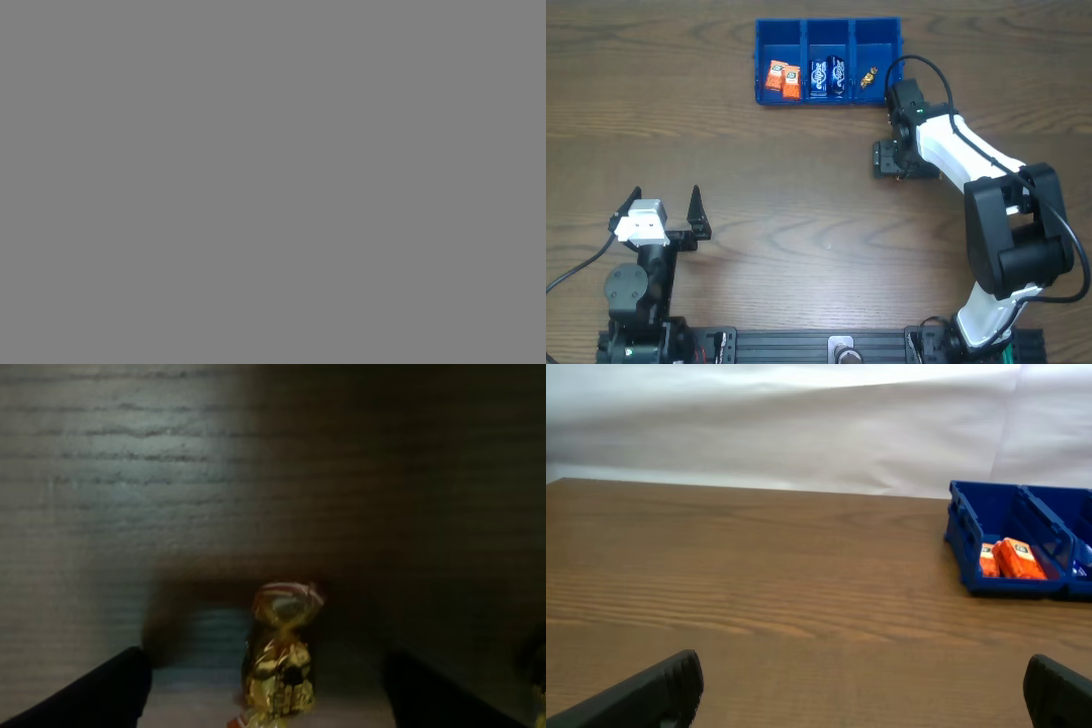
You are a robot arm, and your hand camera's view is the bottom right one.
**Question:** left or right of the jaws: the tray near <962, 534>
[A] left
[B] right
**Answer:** B

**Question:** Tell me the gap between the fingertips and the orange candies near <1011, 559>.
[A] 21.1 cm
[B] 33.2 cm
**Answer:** B

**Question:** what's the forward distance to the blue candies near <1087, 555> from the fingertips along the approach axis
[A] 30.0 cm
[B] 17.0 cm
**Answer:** A

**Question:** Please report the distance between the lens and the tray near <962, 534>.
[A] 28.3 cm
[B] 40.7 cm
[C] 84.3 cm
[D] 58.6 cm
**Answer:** B

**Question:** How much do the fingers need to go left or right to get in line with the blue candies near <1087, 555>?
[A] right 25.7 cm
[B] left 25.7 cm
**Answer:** A

